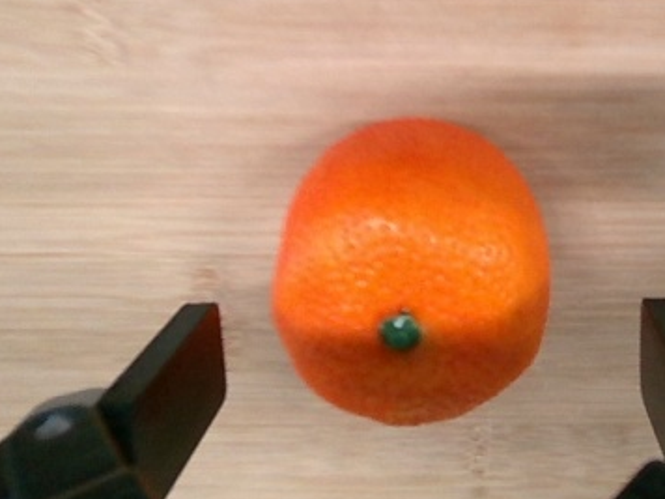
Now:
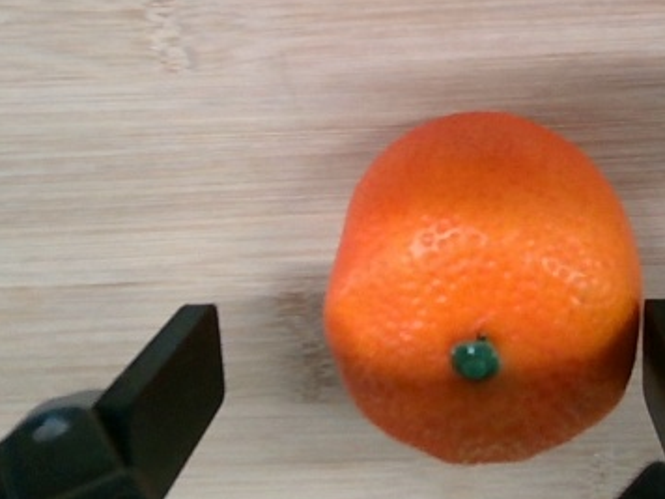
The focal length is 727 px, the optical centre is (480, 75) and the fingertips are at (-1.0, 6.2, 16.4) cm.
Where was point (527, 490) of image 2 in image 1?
[411, 459]
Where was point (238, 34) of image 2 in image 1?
[165, 32]
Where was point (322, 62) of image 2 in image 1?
[241, 62]
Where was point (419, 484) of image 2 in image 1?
[314, 450]
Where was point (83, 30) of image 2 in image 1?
[22, 20]
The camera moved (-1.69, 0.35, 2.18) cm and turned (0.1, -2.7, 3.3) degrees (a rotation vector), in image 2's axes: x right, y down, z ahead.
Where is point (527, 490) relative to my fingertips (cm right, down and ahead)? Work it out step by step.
Same point in image 1: (411, 459)
Lens distortion: small
Without the rotation = (411, 459) rotated by (-0.1, 2.7, -3.3) degrees = (468, 462)
Disparity in x = 468 - 527 = -59 px
Pixels from centre = 468 - 480 = -12 px
Depth = (focal length * move right - pixels from centre * move ahead) / disparity = (727 * (-1.69) - (-12) * 2.18) / (-59) = (-1228.63 - (-26.16)) / (-59) = -1202.47 / (-59) = 20.4 cm
Right of the camera = (x - centre x) * depth / focal length = (527 - 480) * 20.4 / 727 = 1.3 cm
Down from the camera = (y - centre y) * depth / focal length = (490 - 75) * 20.4 / 727 = 11.6 cm
Offset = (right, down, depth) - fingertips = (1.3, 11.6, 20.4) - (-1.0, 6.2, 16.4) = (2.3, 5.4, 4.0) cm
If I closed now, would that point be between the fingertips? no
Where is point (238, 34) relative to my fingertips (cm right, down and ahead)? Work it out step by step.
Same point in image 1: (165, 32)
Lens distortion: small
Without the rotation = (165, 32) rotated by (-0.1, 2.7, -3.3) degrees = (203, 51)
Disparity in x = 203 - 238 = -35 px
Pixels from centre = 203 - 480 = -277 px
Depth = (focal length * move right - pixels from centre * move ahead) / disparity = (727 * (-1.69) - (-277) * 2.18) / (-35) = (-1228.63 - (-603.86)) / (-35) = -624.77 / (-35) = 17.9 cm
Right of the camera = (x - centre x) * depth / focal length = (238 - 480) * 17.9 / 727 = -6.0 cm
Down from the camera = (y - centre y) * depth / focal length = (34 - 75) * 17.9 / 727 = -1.0 cm
Offset = (right, down, depth) - fingertips = (-6.0, -1.0, 17.9) - (-1.0, 6.2, 16.4) = (-5.0, -7.2, 1.5) cm
If I closed now, would that point be between the fingertips? no
